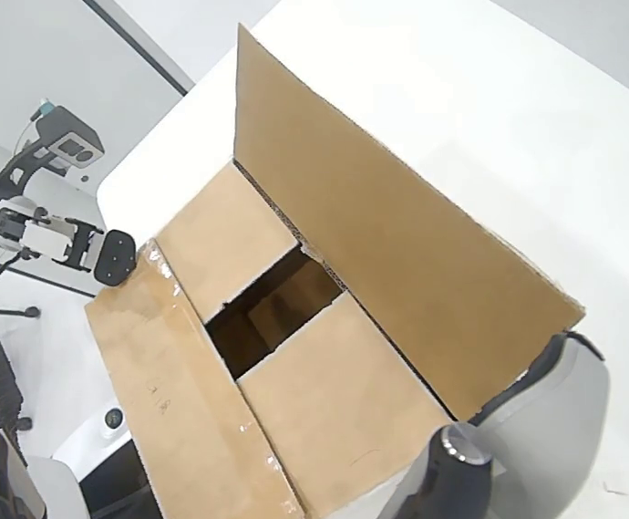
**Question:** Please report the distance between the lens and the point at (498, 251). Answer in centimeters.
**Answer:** Roughly 23.5 cm from the viewpoint.

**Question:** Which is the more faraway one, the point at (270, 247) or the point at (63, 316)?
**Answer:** The point at (63, 316) is the more distant one.

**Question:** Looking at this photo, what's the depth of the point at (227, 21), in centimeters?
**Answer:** The point at (227, 21) sits about 164.6 cm away.

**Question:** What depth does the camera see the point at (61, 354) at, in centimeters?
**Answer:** The point at (61, 354) sits about 153.7 cm away.

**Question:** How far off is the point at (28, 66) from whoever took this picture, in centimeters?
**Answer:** About 79.8 cm from the camera.

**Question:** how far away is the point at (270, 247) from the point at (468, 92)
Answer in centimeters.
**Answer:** Approximately 31.2 cm.

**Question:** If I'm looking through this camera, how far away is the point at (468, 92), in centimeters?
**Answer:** 53.1 cm or so.

